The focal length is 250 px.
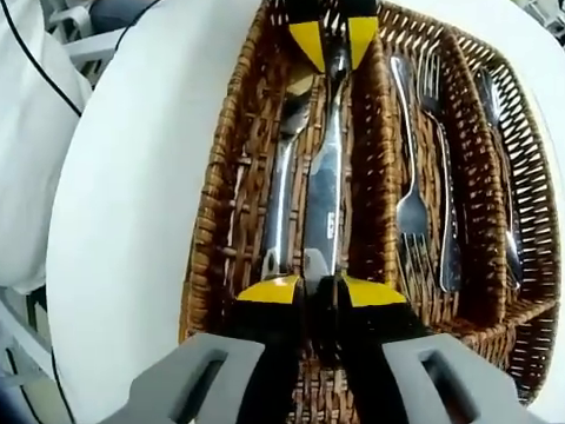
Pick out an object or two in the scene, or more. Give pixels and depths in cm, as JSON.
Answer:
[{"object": "table", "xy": [126, 181], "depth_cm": 15.4}]

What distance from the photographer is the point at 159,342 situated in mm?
136

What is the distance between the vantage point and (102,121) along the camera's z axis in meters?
0.16

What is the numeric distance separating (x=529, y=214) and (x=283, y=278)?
21.4 centimetres

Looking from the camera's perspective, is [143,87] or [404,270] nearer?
[404,270]

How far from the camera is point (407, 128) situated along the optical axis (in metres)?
0.16

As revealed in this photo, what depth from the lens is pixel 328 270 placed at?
141 mm

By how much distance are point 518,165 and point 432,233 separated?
4.92 inches

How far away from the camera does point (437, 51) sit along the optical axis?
0.542ft

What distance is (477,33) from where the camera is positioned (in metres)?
0.22

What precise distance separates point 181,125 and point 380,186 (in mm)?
141

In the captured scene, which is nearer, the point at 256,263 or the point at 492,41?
the point at 256,263

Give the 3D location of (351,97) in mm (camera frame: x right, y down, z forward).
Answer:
(50, -85, 167)

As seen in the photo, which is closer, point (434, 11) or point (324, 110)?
point (324, 110)

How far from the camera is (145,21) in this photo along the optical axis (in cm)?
18.5

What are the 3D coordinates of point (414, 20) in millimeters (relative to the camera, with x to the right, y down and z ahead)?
(111, -164, 146)

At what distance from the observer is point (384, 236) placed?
110 mm

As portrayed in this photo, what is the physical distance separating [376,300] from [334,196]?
0.250 feet
